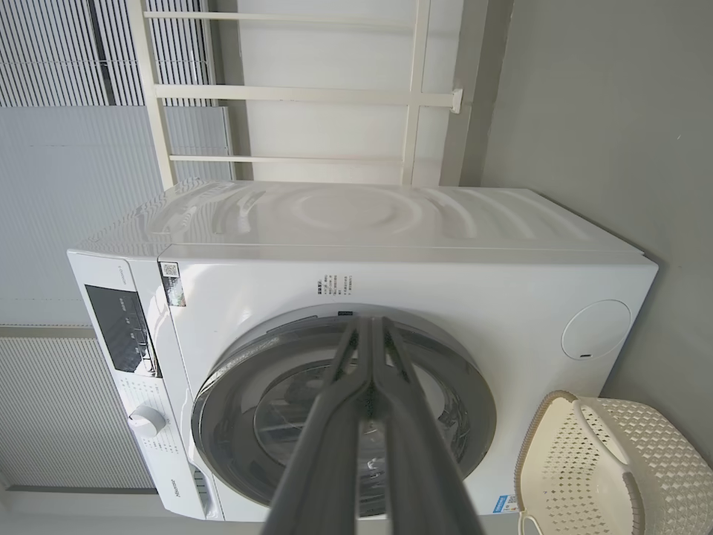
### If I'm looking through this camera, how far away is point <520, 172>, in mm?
861

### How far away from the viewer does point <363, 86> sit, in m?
1.055

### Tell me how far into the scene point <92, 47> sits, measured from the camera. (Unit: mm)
981

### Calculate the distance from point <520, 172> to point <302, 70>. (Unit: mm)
663

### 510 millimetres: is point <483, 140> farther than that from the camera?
Yes

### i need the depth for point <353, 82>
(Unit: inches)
41.5

